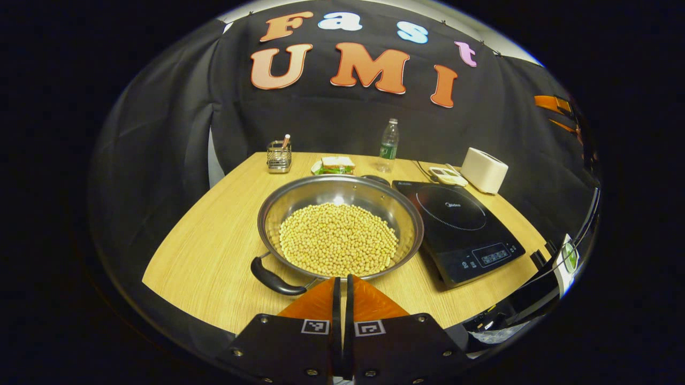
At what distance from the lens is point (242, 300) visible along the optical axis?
0.551 ft

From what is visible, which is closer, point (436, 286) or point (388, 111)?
point (436, 286)

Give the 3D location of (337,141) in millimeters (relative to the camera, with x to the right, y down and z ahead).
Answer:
(-24, -304, 828)

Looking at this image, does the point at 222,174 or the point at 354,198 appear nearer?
the point at 354,198

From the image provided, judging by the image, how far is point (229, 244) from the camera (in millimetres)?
258

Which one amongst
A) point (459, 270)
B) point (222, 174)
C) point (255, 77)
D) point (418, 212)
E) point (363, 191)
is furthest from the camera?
point (222, 174)

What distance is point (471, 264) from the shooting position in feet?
0.669

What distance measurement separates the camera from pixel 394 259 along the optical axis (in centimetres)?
25.1

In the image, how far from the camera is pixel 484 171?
516 mm

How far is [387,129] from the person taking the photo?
0.556 metres

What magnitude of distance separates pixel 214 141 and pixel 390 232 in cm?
97.7

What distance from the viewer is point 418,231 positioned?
25.5 cm

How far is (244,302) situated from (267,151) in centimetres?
48.9

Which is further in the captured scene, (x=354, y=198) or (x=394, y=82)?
(x=394, y=82)

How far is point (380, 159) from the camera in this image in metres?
0.615

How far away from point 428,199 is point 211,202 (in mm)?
552

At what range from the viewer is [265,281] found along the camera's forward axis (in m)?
0.159

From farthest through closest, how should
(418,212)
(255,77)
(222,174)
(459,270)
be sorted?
(222,174)
(255,77)
(418,212)
(459,270)

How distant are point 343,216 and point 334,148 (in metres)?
0.597

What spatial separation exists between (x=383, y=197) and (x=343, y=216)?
0.098 metres

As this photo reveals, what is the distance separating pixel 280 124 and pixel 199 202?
597 millimetres

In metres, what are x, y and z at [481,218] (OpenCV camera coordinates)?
(0.346, 0.068, 0.319)

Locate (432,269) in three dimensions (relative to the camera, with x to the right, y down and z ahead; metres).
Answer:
(0.157, 0.149, 0.245)
